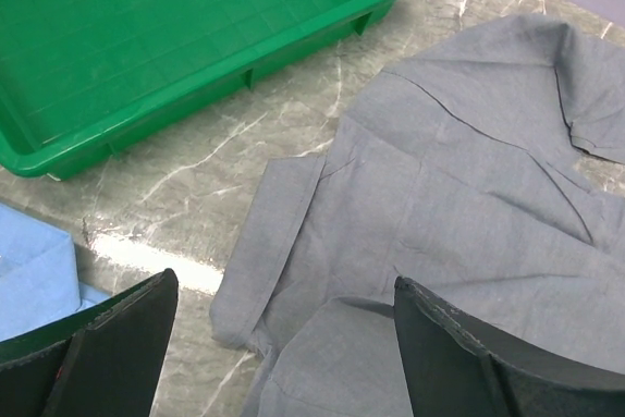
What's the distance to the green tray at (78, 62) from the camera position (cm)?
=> 34.6
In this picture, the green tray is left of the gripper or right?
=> left
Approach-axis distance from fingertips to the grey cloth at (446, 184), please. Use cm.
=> 20.2
